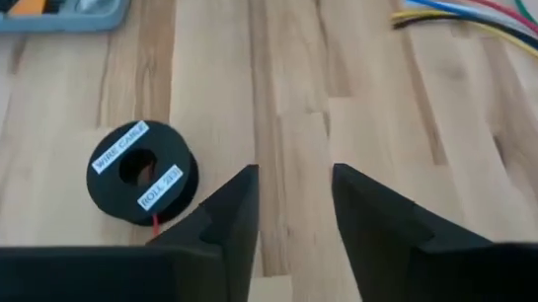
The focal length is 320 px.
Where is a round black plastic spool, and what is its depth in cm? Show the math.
Position in the image: (131, 164)
Opposite edges: (95, 202), (187, 148)
Size in the image = sqrt((187 - 95)^2 + (202 - 148)^2) = 107 px
Actual size ≈ 6.6 cm
Distance from the camera = focal length * actual size / size in the image = 320 * 6.6 / 107 = 19.7 cm
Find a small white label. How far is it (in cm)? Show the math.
Position in the image: (138, 129)
Opposite edges: (95, 169), (145, 123)
Size in the image = sqrt((145 - 95)^2 + (169 - 123)^2) = 68 px
Actual size ≈ 4.4 cm
Distance from the camera = focal length * actual size / size in the image = 320 * 4.4 / 68 = 20.7 cm
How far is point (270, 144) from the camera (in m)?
0.256
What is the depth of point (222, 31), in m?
0.300
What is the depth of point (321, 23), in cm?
30.6
